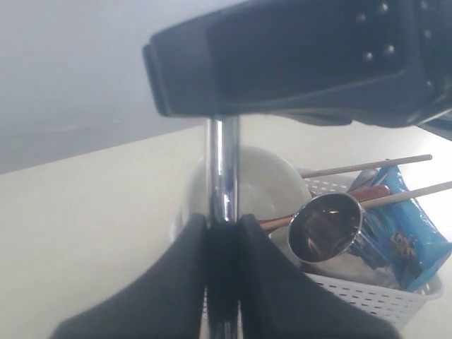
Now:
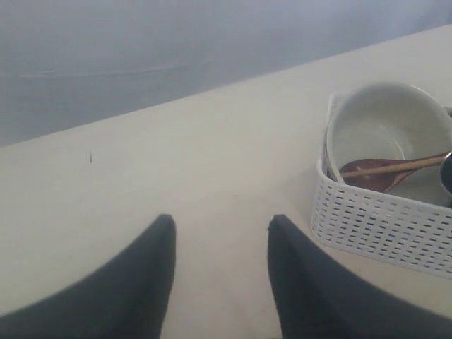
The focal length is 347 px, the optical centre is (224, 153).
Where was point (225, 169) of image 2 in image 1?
[96, 236]
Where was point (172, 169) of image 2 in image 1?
[33, 240]
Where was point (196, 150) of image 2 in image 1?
[67, 216]
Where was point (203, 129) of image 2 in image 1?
[80, 193]
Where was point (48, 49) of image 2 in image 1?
out of view
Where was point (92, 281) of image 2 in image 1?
on the gripper
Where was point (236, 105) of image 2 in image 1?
[123, 166]
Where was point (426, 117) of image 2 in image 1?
[282, 178]
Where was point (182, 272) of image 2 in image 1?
out of view
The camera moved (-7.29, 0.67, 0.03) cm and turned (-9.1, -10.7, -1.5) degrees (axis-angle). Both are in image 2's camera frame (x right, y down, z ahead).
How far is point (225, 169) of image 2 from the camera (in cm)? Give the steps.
Same point in image 1: (96, 236)
Lens distortion: small
Without the rotation = (96, 236) rotated by (9.1, 10.7, 1.5) degrees = (167, 174)
Parallax in x = 167 − 225 = -58 px
Pixels from centre = 167 − 224 = -57 px
Depth = (focal length × move right − pixels from centre × move ahead) ÷ parallax = (347 × (-7.29) − (-57) × 0.03) ÷ (-58) = (-2529.63 − (-1.71)) ÷ (-58) = -2527.92 ÷ (-58) = 43.6 cm
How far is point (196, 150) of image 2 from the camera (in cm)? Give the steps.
Same point in image 1: (67, 216)
Lens distortion: small
Without the rotation = (67, 216) rotated by (9.1, 10.7, 1.5) degrees = (141, 155)
Parallax in x = 141 − 196 = -55 px
Pixels from centre = 141 − 224 = -83 px
Depth = (focal length × move right − pixels from centre × move ahead) ÷ parallax = (347 × (-7.29) − (-83) × 0.03) ÷ (-55) = (-2529.63 − (-2.49)) ÷ (-55) = -2527.14 ÷ (-55) = 45.9 cm
